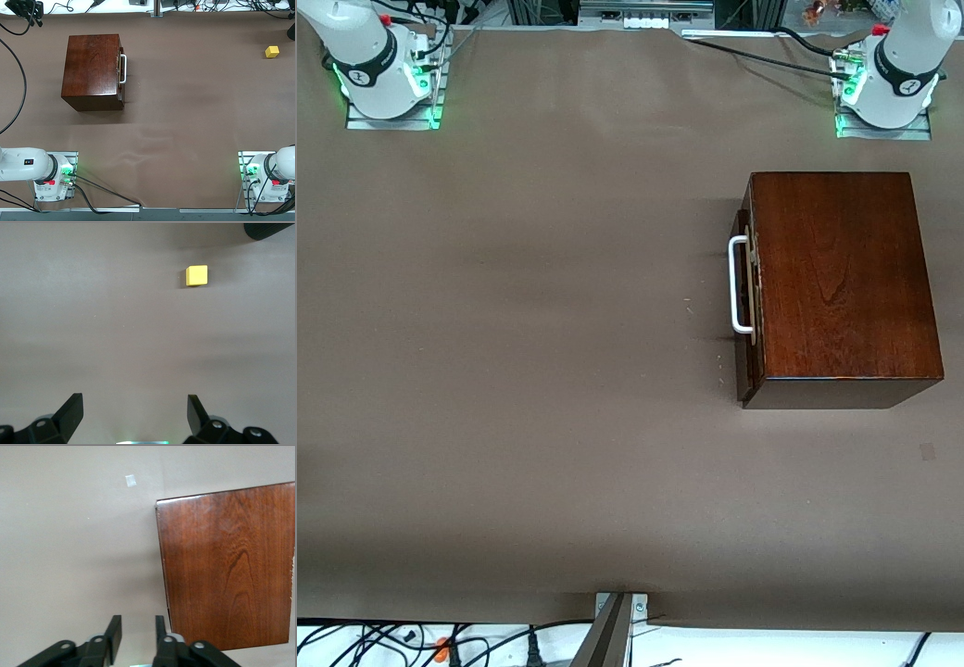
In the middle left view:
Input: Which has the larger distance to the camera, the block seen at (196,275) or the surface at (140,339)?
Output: The surface at (140,339).
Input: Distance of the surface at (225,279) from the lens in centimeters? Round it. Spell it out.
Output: Fifty-four centimetres.
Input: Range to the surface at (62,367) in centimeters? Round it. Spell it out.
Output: Sixty centimetres.
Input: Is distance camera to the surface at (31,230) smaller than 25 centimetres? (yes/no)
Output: No.
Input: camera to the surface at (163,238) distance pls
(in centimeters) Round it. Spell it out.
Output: Fifty-one centimetres.
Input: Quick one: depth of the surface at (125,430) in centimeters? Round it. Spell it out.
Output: Sixty-four centimetres.
